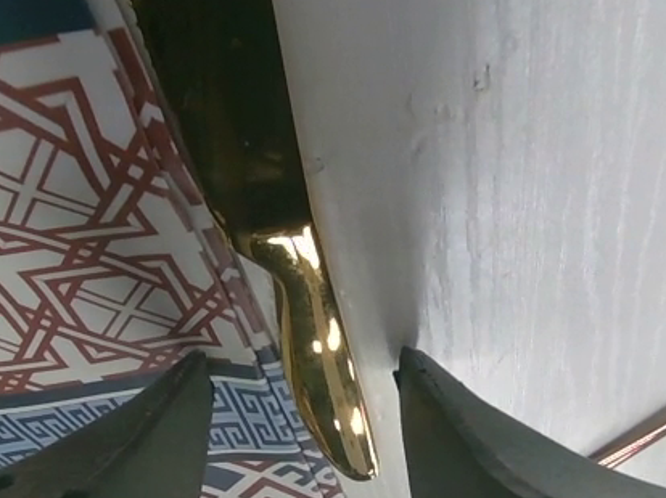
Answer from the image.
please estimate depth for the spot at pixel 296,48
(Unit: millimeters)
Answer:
93 millimeters
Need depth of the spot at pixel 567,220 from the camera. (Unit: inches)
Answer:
4.8 inches
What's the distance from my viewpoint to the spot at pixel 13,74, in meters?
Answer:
0.091 meters
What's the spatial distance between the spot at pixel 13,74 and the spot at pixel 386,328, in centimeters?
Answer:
8.9 centimeters
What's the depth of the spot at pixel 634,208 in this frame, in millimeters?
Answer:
120 millimeters
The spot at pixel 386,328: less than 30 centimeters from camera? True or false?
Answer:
true
